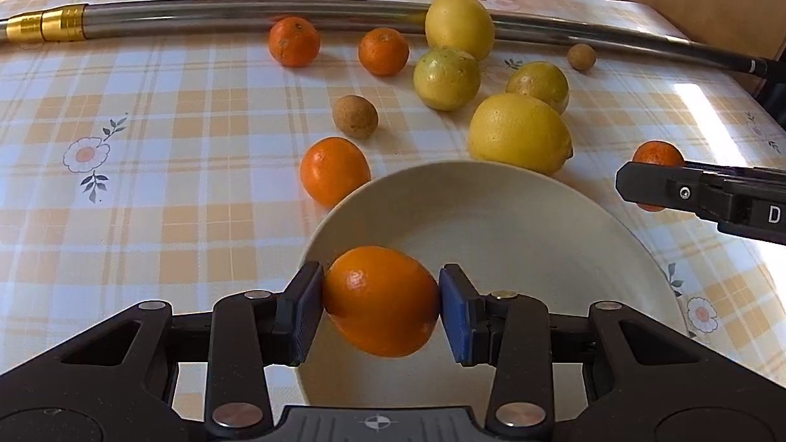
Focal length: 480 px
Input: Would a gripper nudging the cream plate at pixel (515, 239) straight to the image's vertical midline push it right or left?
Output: left
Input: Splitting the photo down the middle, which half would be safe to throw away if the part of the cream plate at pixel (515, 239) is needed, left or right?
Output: left
